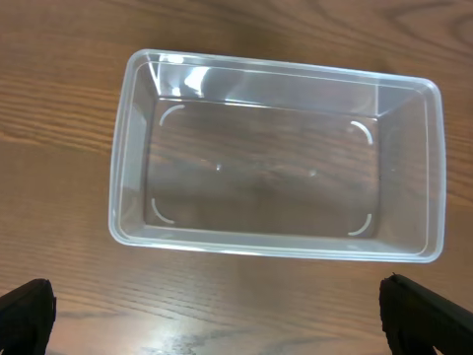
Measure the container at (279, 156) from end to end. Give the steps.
True size ≈ 32.1 cm
Endpoints: (113, 145), (444, 172)
Apparent size = √((444 − 113)² + (172 − 145)²) = 332 px
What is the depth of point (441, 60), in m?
0.438
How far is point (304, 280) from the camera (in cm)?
38.9
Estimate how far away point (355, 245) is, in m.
0.355
